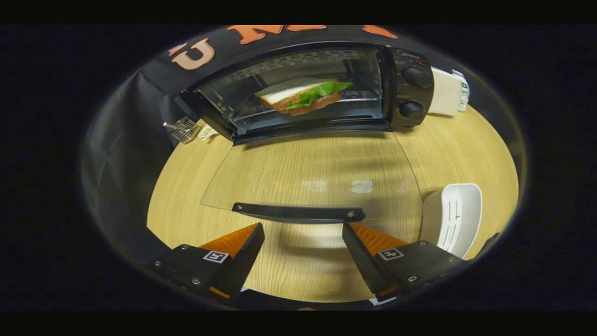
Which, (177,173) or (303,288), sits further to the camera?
(177,173)

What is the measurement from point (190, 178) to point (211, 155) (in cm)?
11.1

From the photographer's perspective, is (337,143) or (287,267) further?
(337,143)

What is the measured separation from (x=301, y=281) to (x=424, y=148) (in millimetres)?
297

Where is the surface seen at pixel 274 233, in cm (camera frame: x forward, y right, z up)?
(20.8, -4.1, -10.0)

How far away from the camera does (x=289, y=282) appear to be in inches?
6.44

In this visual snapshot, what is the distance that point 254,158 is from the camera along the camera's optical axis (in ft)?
0.99

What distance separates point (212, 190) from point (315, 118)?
28.1cm

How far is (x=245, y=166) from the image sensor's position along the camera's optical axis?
0.30 meters

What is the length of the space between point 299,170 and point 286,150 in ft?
0.20

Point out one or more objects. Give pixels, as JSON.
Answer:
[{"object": "black door handle", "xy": [298, 213]}, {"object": "white tray", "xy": [454, 216]}, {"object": "toaster oven", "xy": [308, 88]}, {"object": "wooden tabletop", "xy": [466, 139]}]

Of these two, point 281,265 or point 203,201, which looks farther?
point 203,201

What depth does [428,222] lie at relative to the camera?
0.444ft

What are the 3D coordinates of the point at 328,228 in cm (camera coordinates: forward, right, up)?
(18.6, 3.3, -8.2)

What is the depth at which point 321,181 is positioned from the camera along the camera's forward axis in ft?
0.74

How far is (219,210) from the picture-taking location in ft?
0.88

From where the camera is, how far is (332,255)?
0.546 ft

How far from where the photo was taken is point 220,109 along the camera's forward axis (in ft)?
0.81
